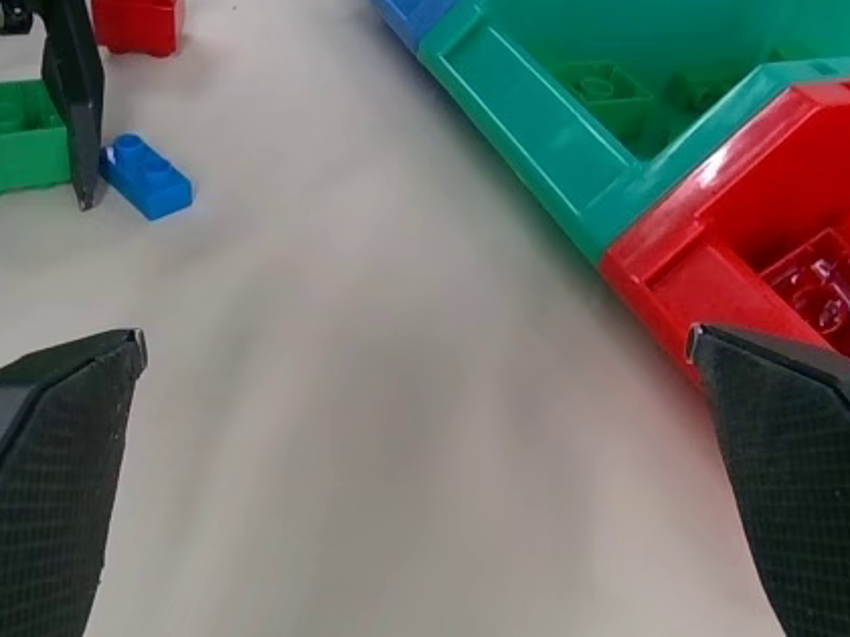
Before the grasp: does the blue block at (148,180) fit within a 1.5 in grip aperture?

Yes.

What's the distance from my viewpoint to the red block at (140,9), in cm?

Roughly 30.1 cm from the viewpoint.

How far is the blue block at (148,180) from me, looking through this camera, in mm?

The depth is 244 mm.

